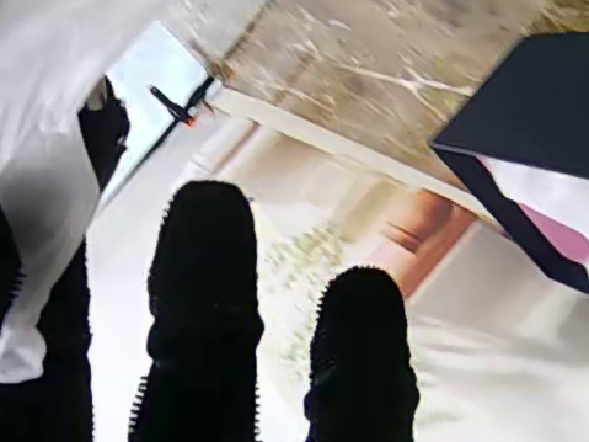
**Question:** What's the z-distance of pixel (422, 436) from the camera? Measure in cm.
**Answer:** About 68.5 cm

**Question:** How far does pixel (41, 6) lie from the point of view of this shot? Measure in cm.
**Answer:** About 10.7 cm

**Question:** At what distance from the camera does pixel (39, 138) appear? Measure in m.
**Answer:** About 0.101 m

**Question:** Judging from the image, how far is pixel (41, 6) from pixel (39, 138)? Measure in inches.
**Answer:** About 0.9 in

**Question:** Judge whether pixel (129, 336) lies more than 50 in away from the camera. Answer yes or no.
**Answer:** No

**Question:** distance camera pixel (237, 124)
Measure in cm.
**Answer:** About 111.8 cm

